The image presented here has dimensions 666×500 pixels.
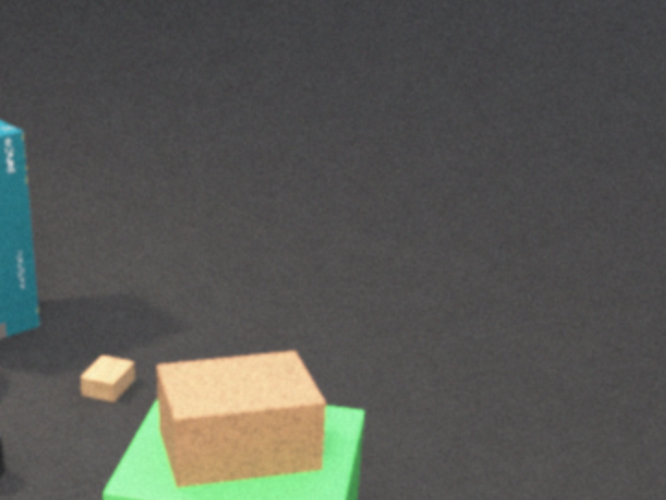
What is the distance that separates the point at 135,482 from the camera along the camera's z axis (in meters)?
0.511

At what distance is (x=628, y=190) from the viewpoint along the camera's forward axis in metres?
1.355

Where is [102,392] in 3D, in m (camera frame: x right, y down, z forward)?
(-0.190, 0.117, 0.807)

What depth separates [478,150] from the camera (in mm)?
1497

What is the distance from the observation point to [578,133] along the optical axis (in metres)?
1.593

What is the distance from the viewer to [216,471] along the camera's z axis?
51.2 cm

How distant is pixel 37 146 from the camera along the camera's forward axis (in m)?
1.443

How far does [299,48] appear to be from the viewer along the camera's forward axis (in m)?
2.117

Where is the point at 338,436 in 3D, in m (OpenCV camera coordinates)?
(0.003, 0.105, 0.565)

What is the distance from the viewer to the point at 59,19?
237.3 cm

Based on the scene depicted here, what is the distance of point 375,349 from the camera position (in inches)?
36.19
